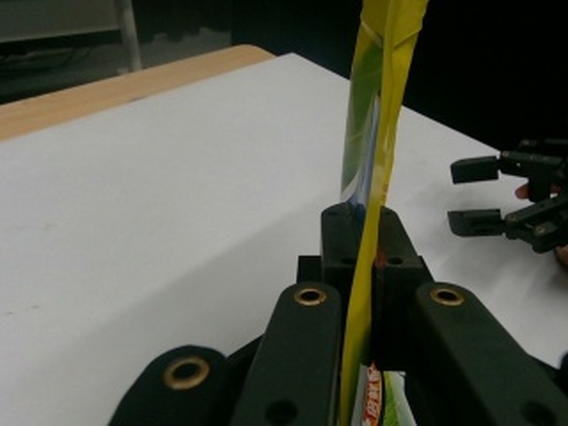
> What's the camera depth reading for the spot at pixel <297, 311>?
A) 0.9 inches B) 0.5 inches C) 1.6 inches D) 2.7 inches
D
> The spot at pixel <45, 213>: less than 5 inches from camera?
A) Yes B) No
B
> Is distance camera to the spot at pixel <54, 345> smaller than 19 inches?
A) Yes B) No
A
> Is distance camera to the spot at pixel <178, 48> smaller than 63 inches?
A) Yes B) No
B
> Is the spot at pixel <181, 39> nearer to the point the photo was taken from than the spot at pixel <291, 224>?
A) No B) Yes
A
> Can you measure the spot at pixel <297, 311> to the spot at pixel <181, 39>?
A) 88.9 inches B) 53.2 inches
A
